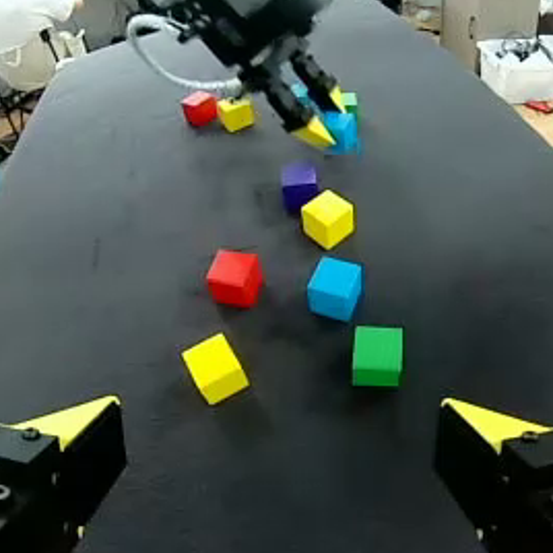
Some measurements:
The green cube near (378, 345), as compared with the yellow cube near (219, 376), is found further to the right in the image.
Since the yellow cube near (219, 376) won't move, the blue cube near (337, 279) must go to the left in the image to meet it.
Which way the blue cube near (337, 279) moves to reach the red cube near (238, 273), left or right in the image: left.
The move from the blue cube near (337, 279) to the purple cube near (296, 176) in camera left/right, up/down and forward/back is 25 mm left, 85 mm up and 80 mm forward.
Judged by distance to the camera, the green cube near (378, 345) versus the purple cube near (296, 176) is closer.
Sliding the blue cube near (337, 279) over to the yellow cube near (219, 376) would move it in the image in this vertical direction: down.
